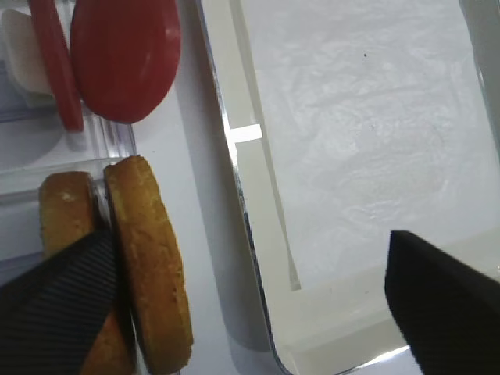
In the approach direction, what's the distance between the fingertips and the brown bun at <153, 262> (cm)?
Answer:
1.3 centimeters
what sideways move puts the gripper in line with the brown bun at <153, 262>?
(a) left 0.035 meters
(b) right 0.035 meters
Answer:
a
